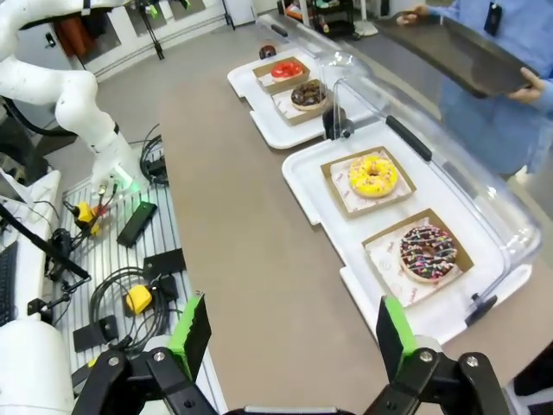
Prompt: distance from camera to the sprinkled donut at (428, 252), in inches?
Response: Roughly 17.4in.

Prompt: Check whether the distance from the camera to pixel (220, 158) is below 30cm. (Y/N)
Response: N.

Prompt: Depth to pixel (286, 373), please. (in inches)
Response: Roughly 16.5in from the viewpoint.

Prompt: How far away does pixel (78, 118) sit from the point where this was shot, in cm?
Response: Pixel (78, 118) sits about 70.0cm away.

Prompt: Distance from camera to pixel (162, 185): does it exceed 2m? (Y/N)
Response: N.

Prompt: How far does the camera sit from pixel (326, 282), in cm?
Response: 49.2cm, roughly.

